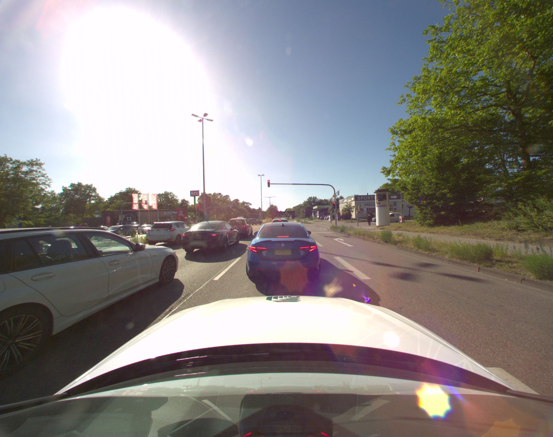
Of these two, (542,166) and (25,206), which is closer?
(542,166)

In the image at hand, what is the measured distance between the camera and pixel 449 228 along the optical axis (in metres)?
13.1

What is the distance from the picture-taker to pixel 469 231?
11.4m

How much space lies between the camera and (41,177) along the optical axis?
21.8 metres

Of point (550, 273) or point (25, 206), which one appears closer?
point (550, 273)

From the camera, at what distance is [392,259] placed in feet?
24.3

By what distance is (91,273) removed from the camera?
294 centimetres

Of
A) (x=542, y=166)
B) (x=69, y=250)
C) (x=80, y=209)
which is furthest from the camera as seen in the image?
(x=80, y=209)

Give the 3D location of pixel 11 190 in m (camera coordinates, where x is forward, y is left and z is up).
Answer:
(21.74, 28.29, 2.83)

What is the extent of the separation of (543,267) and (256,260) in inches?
248

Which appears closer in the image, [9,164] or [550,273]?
[550,273]

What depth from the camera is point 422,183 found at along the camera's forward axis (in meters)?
17.1

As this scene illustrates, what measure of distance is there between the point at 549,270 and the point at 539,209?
774cm

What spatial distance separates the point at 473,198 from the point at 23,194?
38.1m

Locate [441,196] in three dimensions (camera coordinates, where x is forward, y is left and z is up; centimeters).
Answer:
(1386, -1076, 139)

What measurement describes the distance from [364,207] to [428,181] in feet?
140

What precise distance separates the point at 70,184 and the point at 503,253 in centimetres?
11195

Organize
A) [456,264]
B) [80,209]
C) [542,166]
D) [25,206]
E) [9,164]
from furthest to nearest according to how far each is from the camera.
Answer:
1. [80,209]
2. [25,206]
3. [9,164]
4. [542,166]
5. [456,264]

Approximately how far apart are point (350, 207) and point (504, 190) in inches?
1721

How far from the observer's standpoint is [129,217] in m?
66.7

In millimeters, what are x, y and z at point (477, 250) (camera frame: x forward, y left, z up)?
(6261, -5962, -987)

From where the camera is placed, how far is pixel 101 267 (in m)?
3.15

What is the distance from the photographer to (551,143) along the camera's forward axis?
1019 centimetres
